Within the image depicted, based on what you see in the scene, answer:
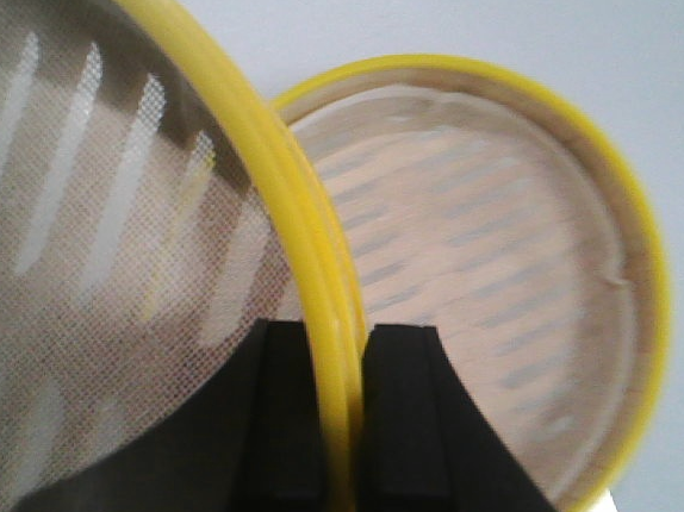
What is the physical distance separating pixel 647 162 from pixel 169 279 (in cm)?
29.0

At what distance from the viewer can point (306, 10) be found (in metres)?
0.324

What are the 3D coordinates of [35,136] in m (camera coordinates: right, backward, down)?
(-0.076, -0.145, -0.030)

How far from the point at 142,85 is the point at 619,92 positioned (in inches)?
11.47

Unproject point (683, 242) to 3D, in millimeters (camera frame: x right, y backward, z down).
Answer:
(188, -323, -8)

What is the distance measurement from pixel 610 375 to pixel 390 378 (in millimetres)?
199

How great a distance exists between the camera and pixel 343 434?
0.299ft

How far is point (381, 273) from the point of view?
0.893 feet

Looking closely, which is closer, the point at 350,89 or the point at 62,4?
the point at 62,4

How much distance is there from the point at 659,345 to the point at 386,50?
20.3cm

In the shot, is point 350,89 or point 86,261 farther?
point 350,89

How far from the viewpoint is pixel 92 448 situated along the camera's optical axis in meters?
0.148

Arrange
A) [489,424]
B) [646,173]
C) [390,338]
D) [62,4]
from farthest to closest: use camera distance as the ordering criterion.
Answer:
[646,173] > [62,4] > [390,338] > [489,424]

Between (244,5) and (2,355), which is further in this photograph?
(244,5)

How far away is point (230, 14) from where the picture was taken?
12.52 inches

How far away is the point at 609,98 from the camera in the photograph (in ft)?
1.097

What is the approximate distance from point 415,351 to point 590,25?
312mm

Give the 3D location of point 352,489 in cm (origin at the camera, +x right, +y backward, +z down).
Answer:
(0.2, -9.1, 3.6)

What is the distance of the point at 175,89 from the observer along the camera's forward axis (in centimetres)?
13.7

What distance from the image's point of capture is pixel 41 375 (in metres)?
0.148

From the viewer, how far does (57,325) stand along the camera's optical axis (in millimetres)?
147

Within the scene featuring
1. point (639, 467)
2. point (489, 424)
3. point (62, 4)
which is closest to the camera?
point (489, 424)

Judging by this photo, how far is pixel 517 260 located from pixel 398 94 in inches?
3.80
